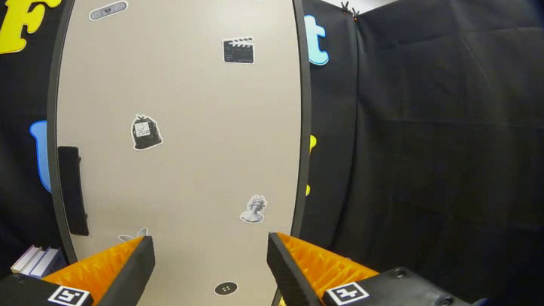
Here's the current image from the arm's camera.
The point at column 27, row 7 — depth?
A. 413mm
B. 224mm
A. 413mm
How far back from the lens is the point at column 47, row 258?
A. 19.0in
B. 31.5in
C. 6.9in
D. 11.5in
D. 11.5in
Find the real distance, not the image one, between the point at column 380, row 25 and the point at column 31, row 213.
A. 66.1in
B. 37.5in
A. 66.1in
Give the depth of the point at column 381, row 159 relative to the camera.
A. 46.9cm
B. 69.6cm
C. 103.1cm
C. 103.1cm
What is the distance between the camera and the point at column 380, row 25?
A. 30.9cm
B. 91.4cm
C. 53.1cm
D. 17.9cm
B. 91.4cm
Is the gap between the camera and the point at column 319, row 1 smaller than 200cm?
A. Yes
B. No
A. Yes
